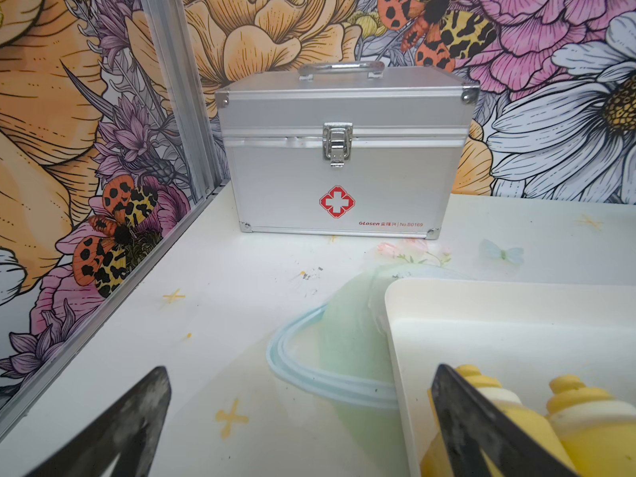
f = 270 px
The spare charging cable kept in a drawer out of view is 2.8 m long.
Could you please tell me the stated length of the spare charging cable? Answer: 2.8 m
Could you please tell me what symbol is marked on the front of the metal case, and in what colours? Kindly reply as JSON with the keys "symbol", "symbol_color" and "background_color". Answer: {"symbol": "cross", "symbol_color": "white", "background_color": "red"}
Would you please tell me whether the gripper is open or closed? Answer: It is open.
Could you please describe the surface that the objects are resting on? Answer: The objects are resting on a white tabletop with some printed decorations on it.
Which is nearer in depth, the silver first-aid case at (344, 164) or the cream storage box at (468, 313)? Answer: the cream storage box
